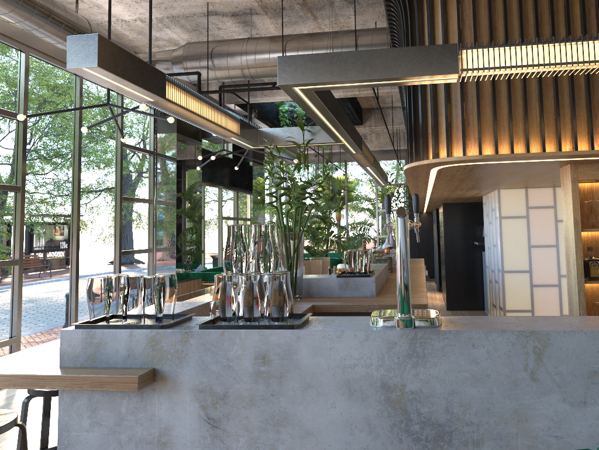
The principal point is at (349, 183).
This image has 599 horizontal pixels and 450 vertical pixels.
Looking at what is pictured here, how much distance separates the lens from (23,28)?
189 inches

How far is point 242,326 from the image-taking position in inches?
81.7

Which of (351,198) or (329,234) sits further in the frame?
(351,198)

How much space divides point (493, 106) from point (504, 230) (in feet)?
10.4

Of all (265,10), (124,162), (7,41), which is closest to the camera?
(7,41)

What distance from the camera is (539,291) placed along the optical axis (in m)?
6.19

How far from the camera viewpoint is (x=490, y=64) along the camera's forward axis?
2481mm

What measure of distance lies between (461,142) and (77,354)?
258cm

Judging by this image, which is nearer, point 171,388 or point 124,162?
point 171,388

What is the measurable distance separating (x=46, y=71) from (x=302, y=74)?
5222mm

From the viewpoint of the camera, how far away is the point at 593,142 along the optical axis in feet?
11.1

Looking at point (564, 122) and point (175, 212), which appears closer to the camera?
point (564, 122)

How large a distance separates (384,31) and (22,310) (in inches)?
207

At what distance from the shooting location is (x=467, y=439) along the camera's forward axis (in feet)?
6.27

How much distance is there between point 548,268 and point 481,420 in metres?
4.69

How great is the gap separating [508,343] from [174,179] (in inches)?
304

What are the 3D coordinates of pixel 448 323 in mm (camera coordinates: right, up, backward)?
(399, -562, -2084)

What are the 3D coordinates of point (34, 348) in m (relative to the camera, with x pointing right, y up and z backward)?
(-1.53, -0.80, -2.52)

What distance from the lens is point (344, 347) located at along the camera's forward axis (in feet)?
6.57

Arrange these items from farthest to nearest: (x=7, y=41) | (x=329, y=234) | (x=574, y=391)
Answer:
1. (x=329, y=234)
2. (x=7, y=41)
3. (x=574, y=391)

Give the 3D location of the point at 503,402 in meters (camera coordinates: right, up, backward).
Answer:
(0.57, -0.80, -1.91)

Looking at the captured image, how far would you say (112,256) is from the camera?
760cm

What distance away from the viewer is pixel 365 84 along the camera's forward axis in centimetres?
262
